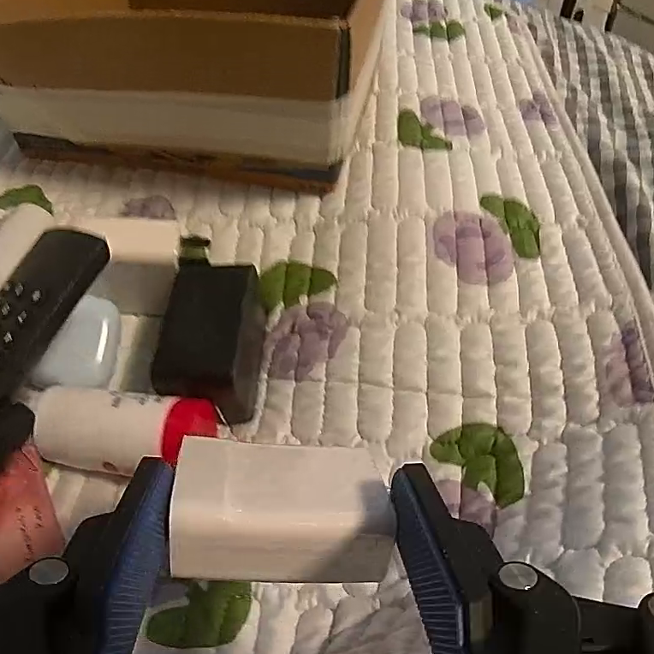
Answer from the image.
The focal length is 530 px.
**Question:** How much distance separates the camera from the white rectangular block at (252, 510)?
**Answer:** 0.11 meters

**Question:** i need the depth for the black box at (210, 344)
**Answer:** 0.22 meters

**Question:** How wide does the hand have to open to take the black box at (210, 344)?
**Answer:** 0.05 meters

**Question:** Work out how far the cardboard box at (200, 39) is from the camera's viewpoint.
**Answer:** 0.21 meters

